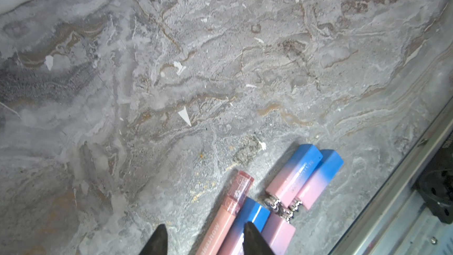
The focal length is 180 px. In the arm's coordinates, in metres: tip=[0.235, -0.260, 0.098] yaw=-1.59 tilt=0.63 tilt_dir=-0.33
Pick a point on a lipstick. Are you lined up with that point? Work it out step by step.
Lipstick: pixel (221, 224)
Going straight down, the gripper lands at: (187, 194)
Offset right in the image ~ 0.031 m
Offset up in the image ~ -0.023 m
Image right, in the arm's axes = (cos(yaw), sin(yaw)) = (cos(-1.59), sin(-1.59)) = (-0.019, -1.000)
Image up, in the arm's axes = (-sin(yaw), cos(yaw)) = (1.000, -0.019)
Move = offset right * image right + offset up * image up = 0.031 * (-0.019, -1.000) + (-0.023) * (1.000, -0.019) = (-0.024, -0.031) m
Goal = tip + move = (0.235, -0.260) + (-0.024, -0.031) = (0.211, -0.291) m
Length of the move = sqrt((-0.024)**2 + (-0.031)**2) = 0.039 m
Lined up (within 0.02 m)? 0.039 >= 0.02, so no
